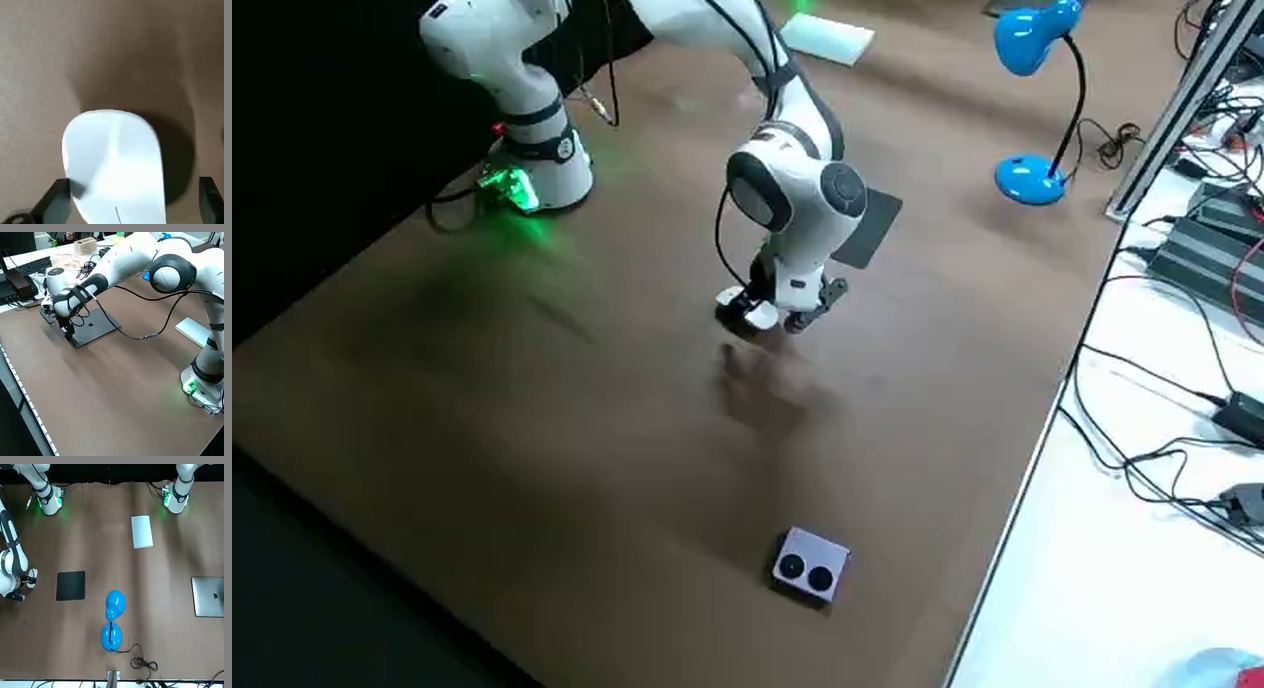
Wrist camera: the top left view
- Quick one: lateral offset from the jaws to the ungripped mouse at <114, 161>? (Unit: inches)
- Approximately 0.4 in to the left.
